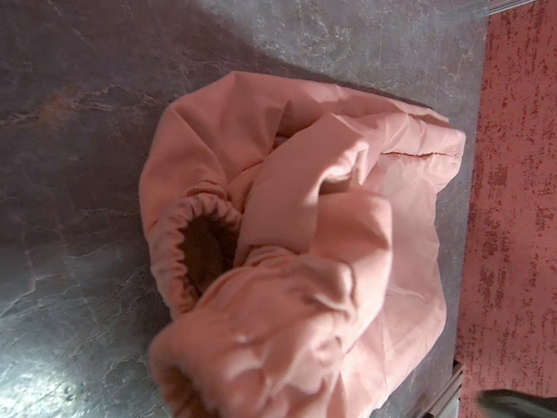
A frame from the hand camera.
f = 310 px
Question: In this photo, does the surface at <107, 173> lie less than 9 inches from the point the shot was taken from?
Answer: yes

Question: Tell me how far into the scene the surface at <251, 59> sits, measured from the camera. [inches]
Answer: 8.5 inches

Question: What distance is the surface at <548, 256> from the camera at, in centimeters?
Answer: 64.1 centimeters

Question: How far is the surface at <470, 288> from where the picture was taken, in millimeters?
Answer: 724 millimeters

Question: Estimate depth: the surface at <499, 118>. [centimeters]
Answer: 69.5 centimeters

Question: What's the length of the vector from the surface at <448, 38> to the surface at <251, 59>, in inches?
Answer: 16.4 inches

